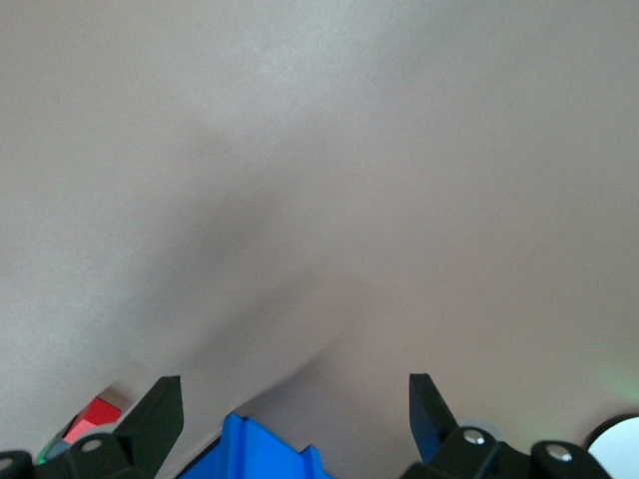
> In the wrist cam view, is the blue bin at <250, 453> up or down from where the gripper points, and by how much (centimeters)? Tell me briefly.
Roughly 20.4cm down.
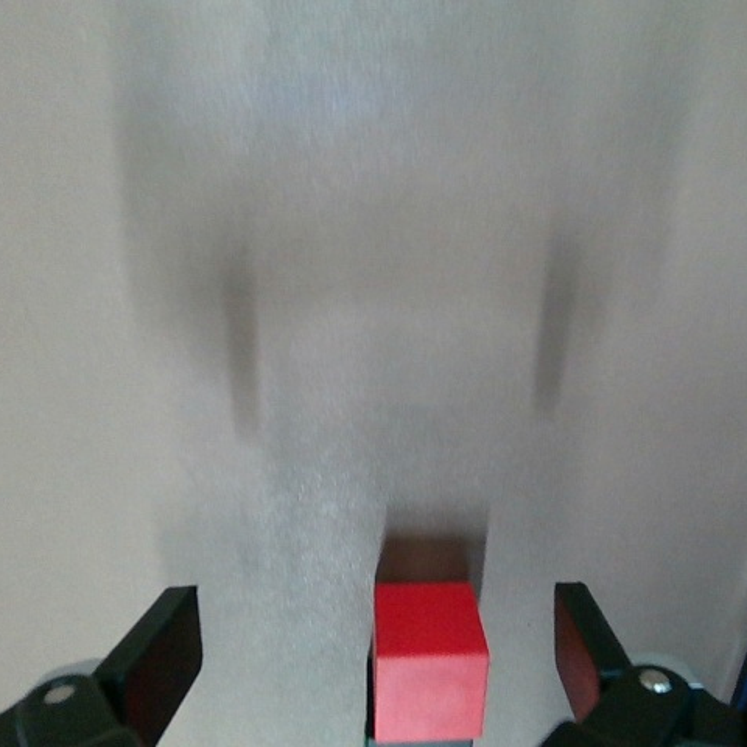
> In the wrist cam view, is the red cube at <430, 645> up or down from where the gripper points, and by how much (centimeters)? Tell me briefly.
Roughly 2.5cm down.
